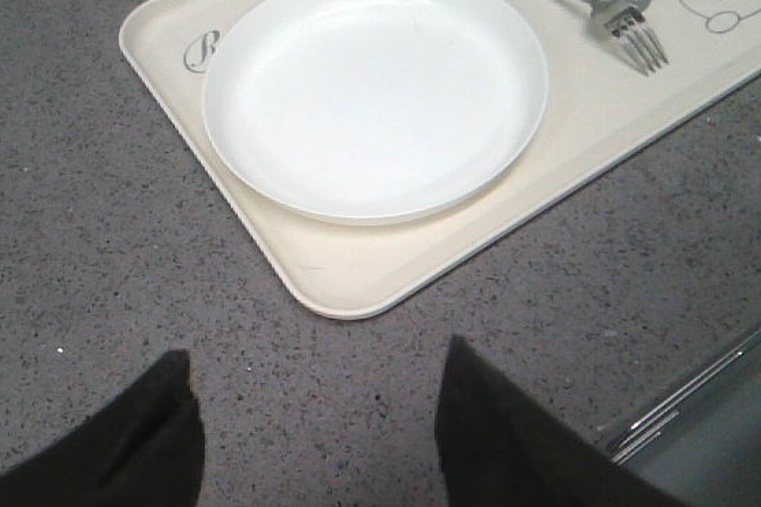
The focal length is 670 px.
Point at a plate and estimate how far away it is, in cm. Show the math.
Pixel: (376, 92)
Endpoints: (202, 95), (547, 95)
Size in the image = 547 - 202 = 345 px
Actual size ≈ 18.3 cm
Depth = focal length × actual size / size in the image = 670 × 18.3 / 345 = 35.5 cm
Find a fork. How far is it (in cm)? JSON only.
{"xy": [619, 17], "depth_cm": 36.7}
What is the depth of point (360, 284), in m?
0.314
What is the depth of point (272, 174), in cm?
35.2
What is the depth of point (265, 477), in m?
0.273
